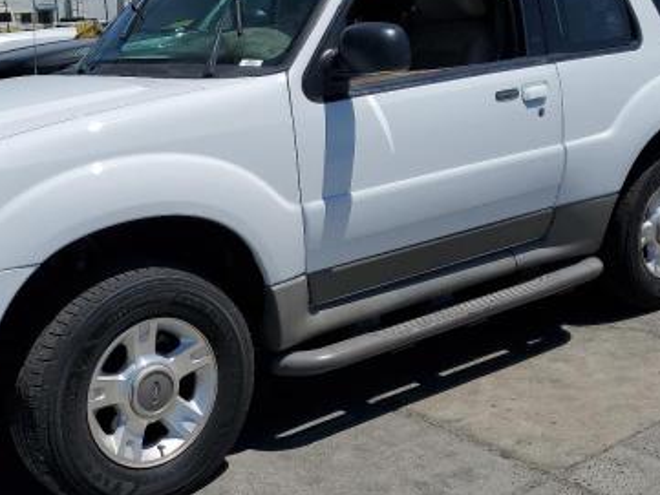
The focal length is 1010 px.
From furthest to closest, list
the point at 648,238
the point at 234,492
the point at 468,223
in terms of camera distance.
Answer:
the point at 648,238
the point at 468,223
the point at 234,492

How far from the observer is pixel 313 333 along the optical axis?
12.1 feet

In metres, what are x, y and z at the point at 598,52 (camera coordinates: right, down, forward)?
(1.16, -0.85, 4.51)

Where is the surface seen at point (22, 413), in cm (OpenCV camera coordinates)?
(-92, 50, 294)

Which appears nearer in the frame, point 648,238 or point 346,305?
point 346,305

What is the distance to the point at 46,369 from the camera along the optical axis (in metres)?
2.91

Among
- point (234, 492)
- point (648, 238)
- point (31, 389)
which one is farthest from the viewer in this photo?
point (648, 238)

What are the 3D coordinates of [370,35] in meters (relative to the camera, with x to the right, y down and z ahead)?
(0.13, -0.71, 3.39)

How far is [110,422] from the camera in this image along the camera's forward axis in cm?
323

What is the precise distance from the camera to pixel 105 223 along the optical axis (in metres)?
3.00

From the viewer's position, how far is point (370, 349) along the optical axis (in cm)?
368

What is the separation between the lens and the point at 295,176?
347 cm

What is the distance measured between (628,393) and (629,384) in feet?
0.33

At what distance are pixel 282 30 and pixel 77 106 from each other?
853mm

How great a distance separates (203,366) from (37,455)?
0.64 m

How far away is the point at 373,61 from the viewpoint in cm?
341

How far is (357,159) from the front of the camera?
3636mm

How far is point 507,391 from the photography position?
14.0 feet

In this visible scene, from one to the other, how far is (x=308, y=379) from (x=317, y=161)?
4.52 feet

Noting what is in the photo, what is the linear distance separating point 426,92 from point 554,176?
835 millimetres

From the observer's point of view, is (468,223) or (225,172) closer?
(225,172)

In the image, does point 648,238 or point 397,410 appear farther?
point 648,238

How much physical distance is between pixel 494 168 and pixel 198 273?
136 centimetres
